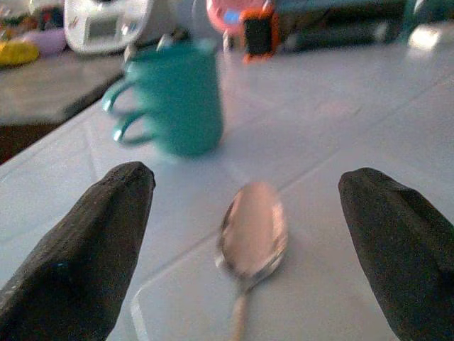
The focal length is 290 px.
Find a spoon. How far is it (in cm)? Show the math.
Pixel: (252, 241)
Opposite edges: (216, 255), (277, 266)
Size in pixels = sqrt((277 - 216)**2 + (266 - 255)**2) = 62 px
Real size ~ 3.5 cm
Depth = focal length * real size / size in pixels = 290 * 3.5 / 62 = 16.4 cm
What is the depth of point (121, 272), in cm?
7.2
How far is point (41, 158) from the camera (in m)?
0.324
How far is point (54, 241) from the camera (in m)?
0.060
